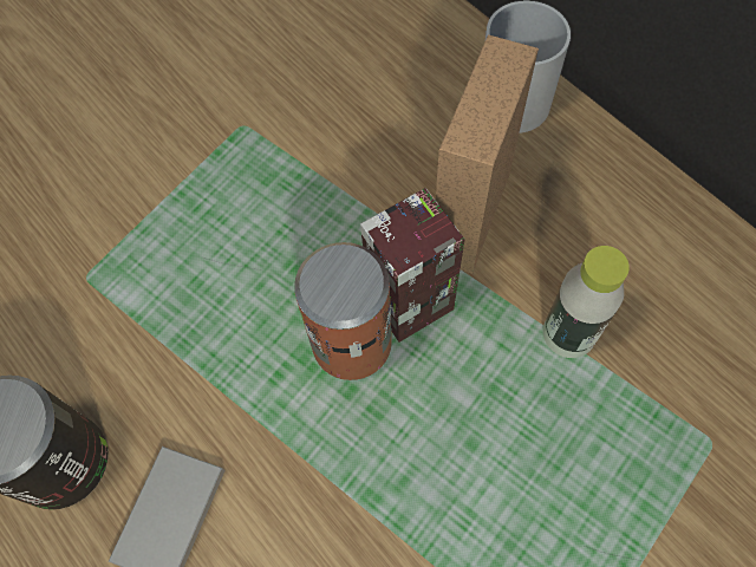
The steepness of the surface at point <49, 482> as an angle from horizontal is 90°.
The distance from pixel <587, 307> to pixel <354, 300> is 16.5 centimeters.
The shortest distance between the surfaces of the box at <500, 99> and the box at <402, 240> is 1.0 centimeters.
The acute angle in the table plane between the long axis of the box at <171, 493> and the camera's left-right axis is 71°.
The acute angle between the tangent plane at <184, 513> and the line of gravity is 90°.
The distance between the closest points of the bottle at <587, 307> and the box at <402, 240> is 7.5 centimeters.
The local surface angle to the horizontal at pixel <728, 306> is 0°.
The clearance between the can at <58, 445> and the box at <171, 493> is 3.6 centimeters.
